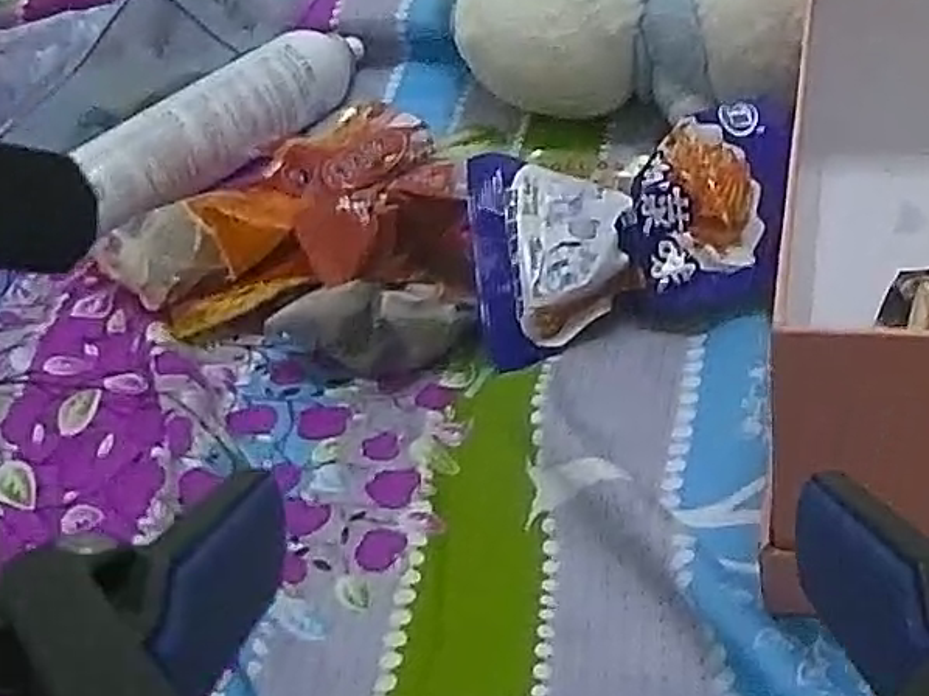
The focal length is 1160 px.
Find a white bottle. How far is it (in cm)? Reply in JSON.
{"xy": [198, 135], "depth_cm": 63.0}
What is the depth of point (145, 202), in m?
0.605
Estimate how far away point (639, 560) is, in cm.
38.1
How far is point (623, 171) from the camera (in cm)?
58.6
